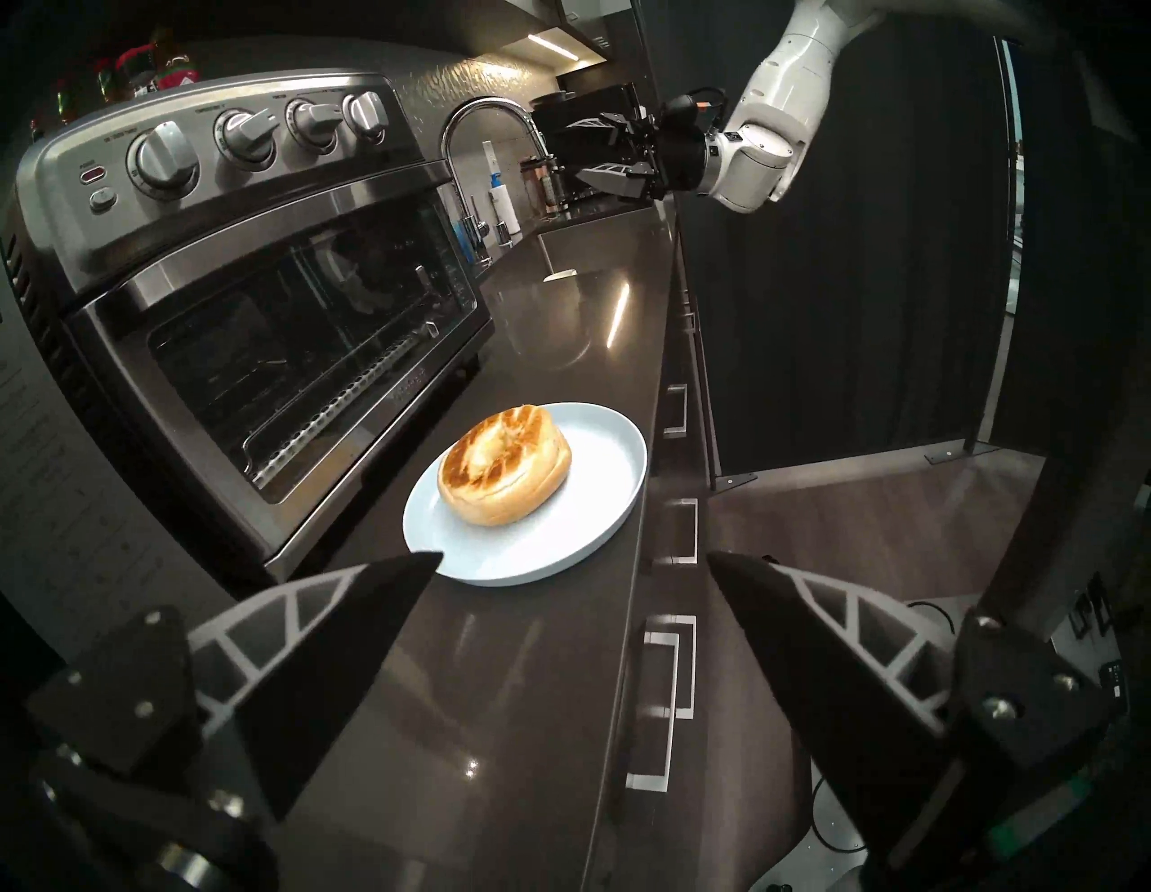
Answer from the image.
Q: Would the bagel at (509, 462) go between two walls 0.04 m apart? Return a boolean.
A: False
Q: Would you say the bagel at (509, 462) or the handle at (693, 503) is farther from the camera? Reply in plain English.
A: Comparing how far the bagel at (509, 462) and the handle at (693, 503) are from the camera, the farther is the handle.
Q: Looking at this photo, what's the depth of the oven at (257, 317)? [m] Reply in plain English.
A: Relative to the camera, the oven at (257, 317) sits at a depth of 0.266 m.
